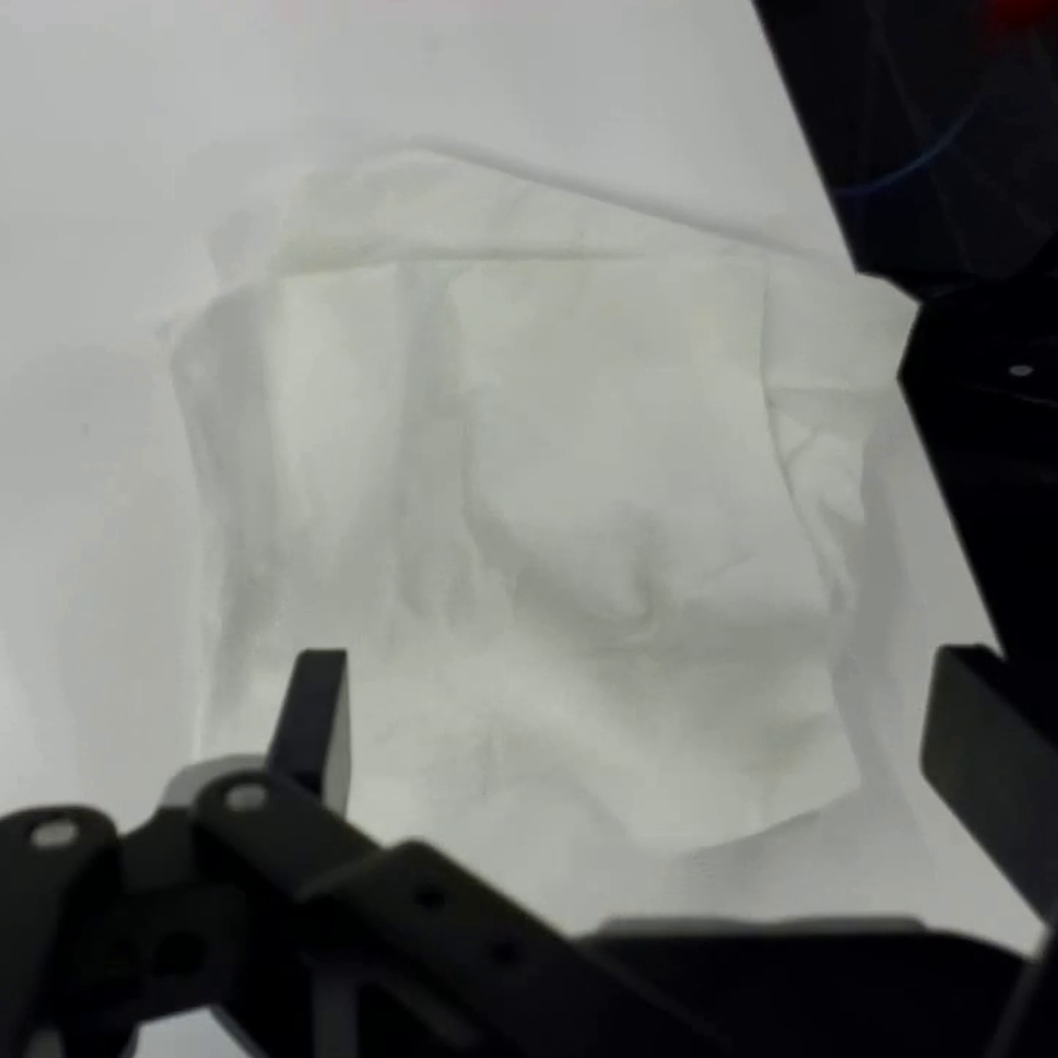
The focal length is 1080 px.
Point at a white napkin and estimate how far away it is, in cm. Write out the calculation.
Position in the image: (534, 394)
Opposite edges: (481, 849), (560, 191)
Span in pixels = √((560 − 481)² + (849 − 191)²) = 663 px
True span ≈ 12.5 cm
Depth = focal length × true span ÷ span in pixels = 1080 × 12.5 ÷ 663 = 20.4 cm
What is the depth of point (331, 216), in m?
0.19
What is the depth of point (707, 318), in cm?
20.8
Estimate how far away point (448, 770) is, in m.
0.20
